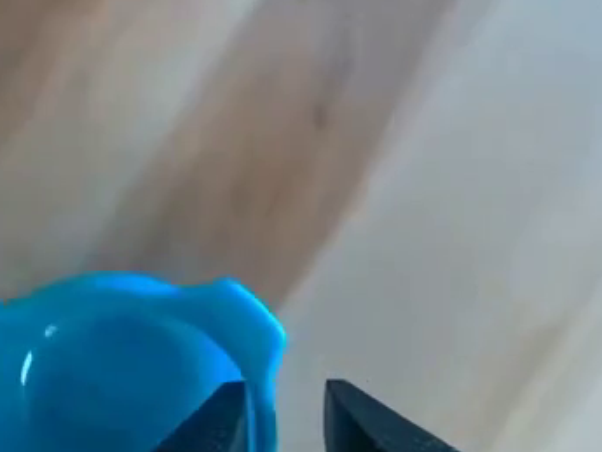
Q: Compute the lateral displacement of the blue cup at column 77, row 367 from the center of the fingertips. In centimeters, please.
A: left: 4.5cm
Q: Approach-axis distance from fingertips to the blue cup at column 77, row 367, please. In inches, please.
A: 0.5in
